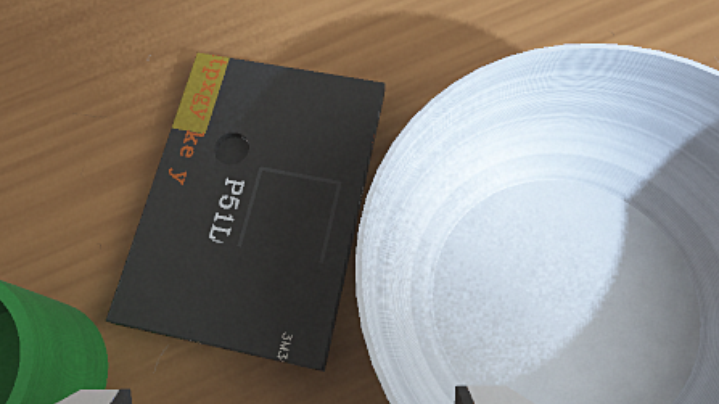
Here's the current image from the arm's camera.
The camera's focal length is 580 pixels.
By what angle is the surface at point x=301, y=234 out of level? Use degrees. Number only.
0
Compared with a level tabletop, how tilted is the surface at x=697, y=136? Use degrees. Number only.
68
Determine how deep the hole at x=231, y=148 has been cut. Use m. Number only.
0.004
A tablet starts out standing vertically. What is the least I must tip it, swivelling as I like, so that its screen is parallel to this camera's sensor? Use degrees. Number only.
70
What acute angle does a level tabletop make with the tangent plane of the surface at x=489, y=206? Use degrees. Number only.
1
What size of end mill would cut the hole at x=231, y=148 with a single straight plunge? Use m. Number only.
0.013
